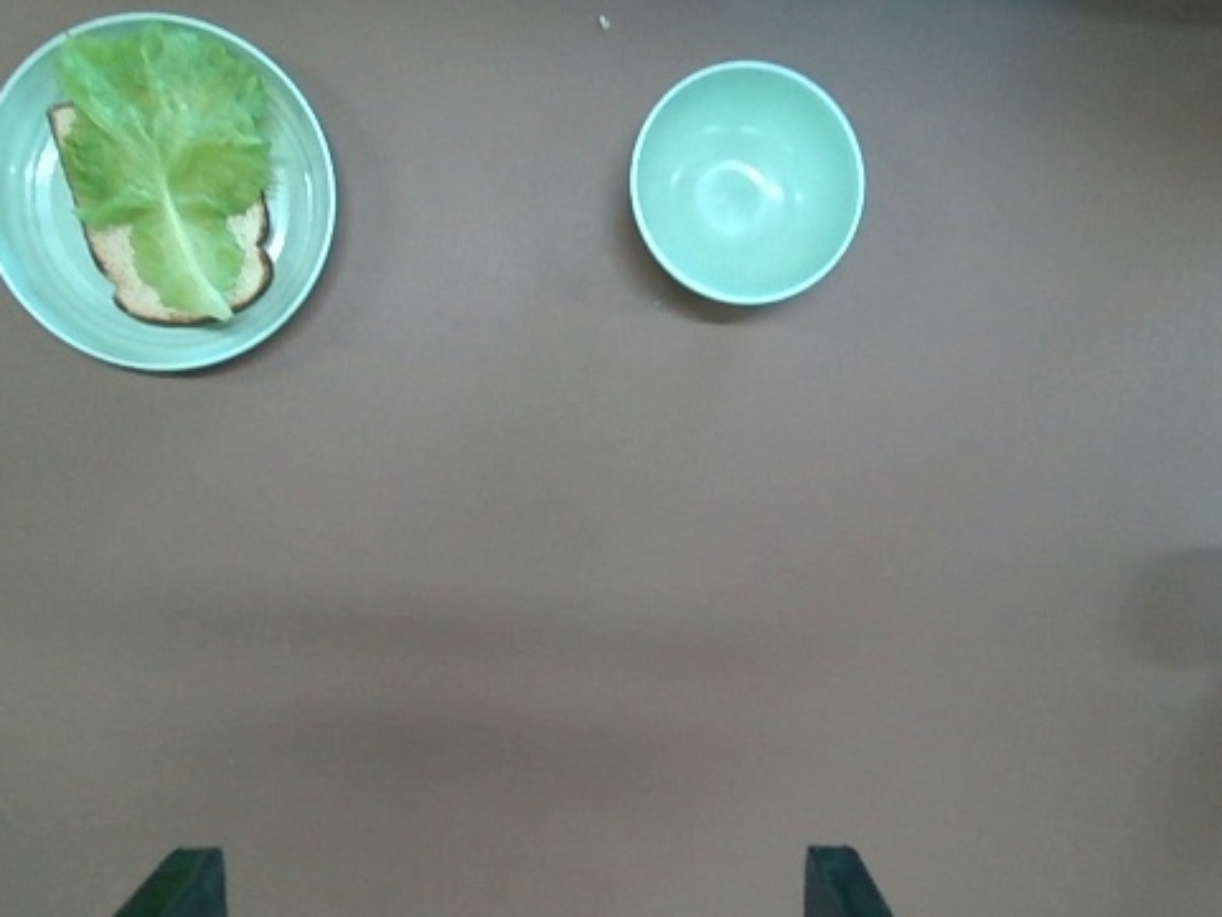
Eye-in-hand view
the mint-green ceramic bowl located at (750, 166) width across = 5.3 inches
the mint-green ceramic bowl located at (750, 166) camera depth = 23.3 inches
